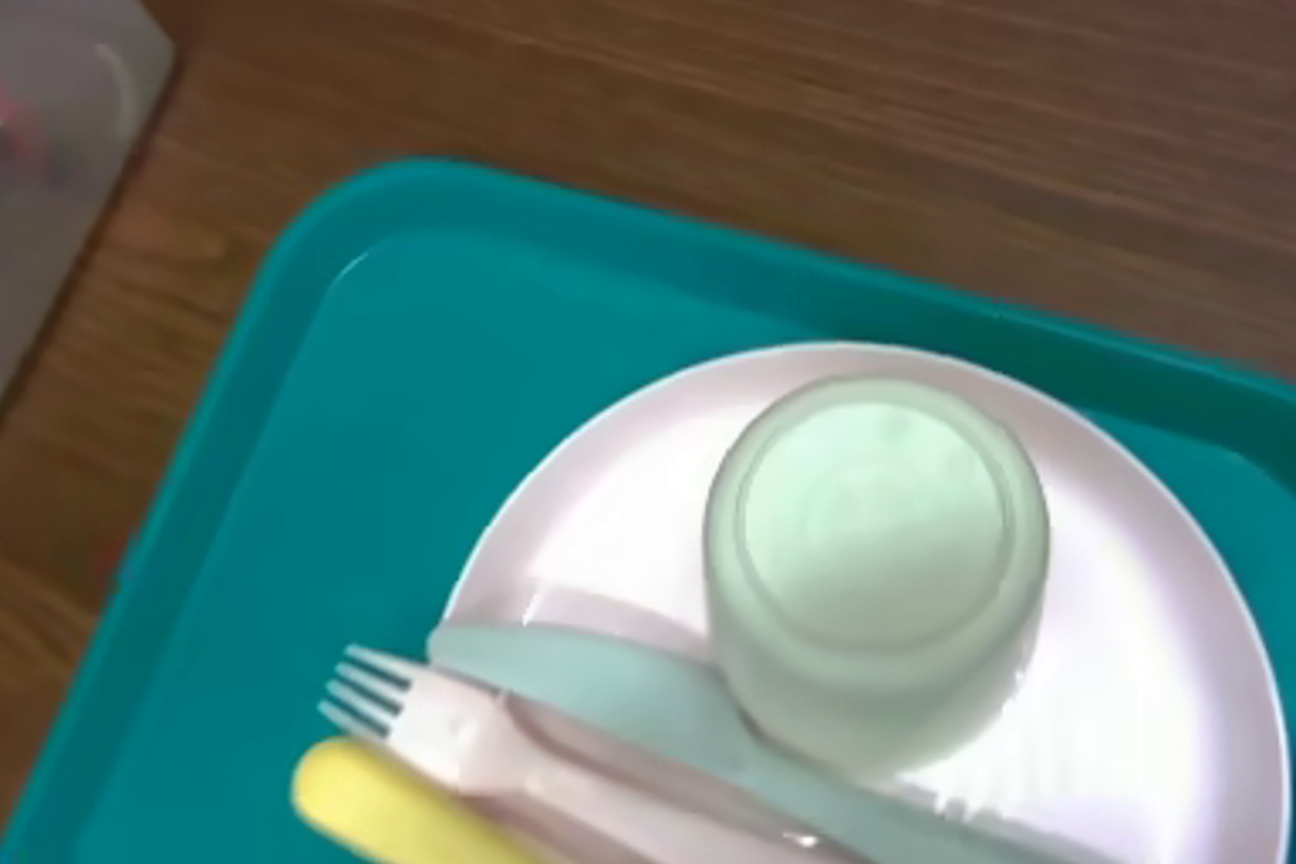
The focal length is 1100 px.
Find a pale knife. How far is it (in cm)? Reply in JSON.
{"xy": [838, 808], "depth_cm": 24.8}
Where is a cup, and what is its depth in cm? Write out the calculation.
Location: (872, 568)
Edges: (707, 580), (1044, 580)
Size in pixels = 1044 - 707 = 337 px
Physical size ≈ 5.9 cm
Depth = focal length · physical size / size in pixels = 1100 · 5.9 / 337 = 19.3 cm
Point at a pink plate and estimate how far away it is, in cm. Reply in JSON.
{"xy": [1142, 791], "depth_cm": 23.6}
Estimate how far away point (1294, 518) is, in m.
0.248
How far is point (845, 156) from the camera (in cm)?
29.9
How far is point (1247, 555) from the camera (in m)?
0.249
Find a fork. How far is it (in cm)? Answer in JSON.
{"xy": [450, 734], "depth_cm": 26.0}
